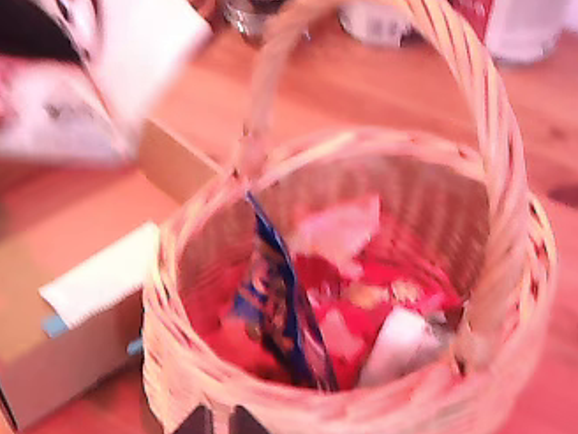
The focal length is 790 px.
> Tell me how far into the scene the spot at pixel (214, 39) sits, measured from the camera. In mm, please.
The spot at pixel (214, 39) sits about 765 mm away.
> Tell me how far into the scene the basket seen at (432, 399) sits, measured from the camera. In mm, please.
The basket seen at (432, 399) sits about 338 mm away.
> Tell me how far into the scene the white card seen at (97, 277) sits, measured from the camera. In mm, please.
The white card seen at (97, 277) sits about 533 mm away.
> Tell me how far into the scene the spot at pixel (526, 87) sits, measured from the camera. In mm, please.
The spot at pixel (526, 87) sits about 715 mm away.
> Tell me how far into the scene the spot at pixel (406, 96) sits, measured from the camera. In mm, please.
The spot at pixel (406, 96) sits about 703 mm away.
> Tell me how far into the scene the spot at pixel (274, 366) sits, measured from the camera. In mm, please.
The spot at pixel (274, 366) sits about 405 mm away.
